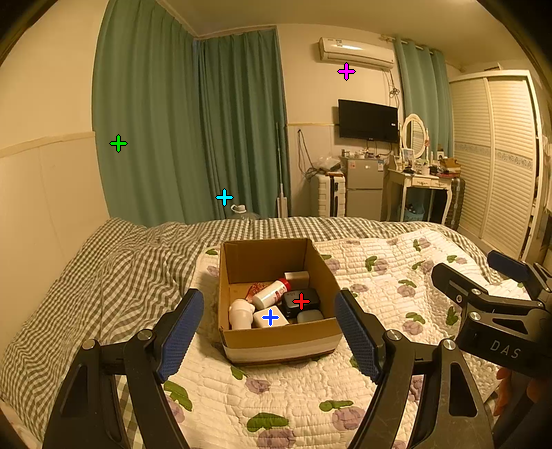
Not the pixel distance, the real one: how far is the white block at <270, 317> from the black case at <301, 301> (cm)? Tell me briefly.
Approximately 6.4 cm.
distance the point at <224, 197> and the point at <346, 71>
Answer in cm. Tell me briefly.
Around 202.5 cm.
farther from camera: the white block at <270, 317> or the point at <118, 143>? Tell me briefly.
It's the point at <118, 143>.
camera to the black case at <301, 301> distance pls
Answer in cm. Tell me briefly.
About 37.1 cm from the camera.
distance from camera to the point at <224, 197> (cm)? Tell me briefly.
Its depth is about 236.9 cm.
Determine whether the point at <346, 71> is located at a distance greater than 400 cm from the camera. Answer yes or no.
No
